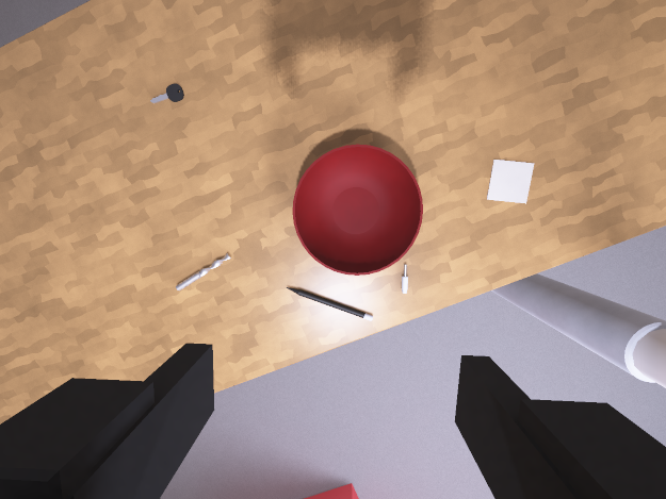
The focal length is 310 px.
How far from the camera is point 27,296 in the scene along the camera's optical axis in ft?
1.534

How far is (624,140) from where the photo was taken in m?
0.407

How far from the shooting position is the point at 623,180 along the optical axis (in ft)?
1.360

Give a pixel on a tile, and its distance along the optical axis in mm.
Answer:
(509,181), 417 mm

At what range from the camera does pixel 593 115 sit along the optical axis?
1.325 feet

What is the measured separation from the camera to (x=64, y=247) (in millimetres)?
454

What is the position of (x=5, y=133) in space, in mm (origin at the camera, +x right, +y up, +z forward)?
(-459, 162, 432)

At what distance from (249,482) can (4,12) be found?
1.988 metres

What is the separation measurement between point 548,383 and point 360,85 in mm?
1347

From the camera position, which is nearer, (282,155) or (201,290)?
(282,155)

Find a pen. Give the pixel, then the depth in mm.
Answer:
[333, 303], 445 mm

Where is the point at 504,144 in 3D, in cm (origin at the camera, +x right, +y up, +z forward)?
(22.7, 14.0, 41.3)

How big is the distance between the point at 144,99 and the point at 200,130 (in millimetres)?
85

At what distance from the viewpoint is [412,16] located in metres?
0.393

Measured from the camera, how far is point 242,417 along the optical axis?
126.8 cm

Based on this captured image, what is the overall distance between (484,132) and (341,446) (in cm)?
130.8

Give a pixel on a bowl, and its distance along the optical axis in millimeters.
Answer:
(357, 210), 428 millimeters

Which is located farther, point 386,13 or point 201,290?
point 201,290

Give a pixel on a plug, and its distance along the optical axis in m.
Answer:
(405, 280), 0.436 m

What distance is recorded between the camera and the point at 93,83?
41.8 cm

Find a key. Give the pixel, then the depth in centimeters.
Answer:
(171, 94), 41.3 centimeters
